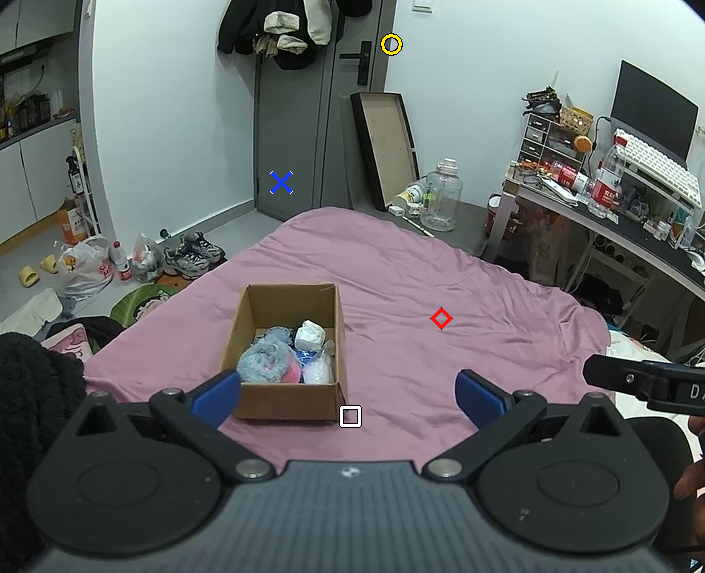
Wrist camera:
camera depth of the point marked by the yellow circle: 106 cm
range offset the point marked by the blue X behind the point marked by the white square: 133 cm
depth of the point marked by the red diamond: 63 cm
